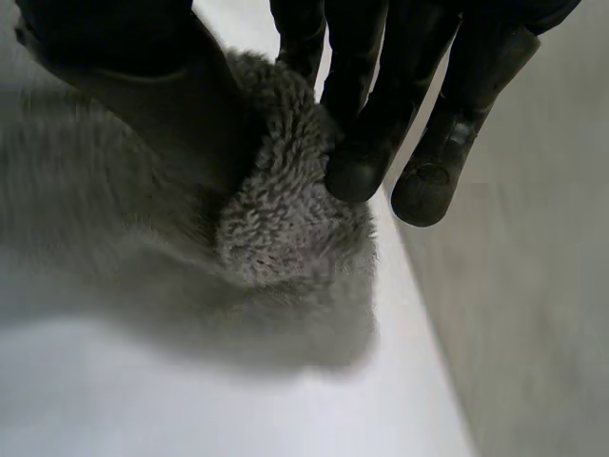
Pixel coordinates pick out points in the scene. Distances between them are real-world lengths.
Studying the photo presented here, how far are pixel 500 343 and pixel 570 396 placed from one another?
105mm

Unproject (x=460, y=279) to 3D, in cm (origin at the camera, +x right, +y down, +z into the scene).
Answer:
(25.4, 8.6, 59.7)

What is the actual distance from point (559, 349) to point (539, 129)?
12.46 inches

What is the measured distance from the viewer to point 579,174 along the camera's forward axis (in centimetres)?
51.5

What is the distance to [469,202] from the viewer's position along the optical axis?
23.21 inches

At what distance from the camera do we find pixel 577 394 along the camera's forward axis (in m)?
0.516

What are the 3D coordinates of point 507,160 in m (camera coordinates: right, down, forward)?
(0.311, -0.098, 0.562)

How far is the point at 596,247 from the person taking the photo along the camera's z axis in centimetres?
50.5

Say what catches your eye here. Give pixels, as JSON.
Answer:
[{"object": "towel", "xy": [286, 239]}]

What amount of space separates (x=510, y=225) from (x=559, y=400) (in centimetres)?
25.6

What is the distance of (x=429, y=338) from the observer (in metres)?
0.585

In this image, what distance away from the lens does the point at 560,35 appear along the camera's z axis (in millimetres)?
526

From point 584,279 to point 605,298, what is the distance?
33mm

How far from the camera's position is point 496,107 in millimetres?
569

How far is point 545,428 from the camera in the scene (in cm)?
53.5
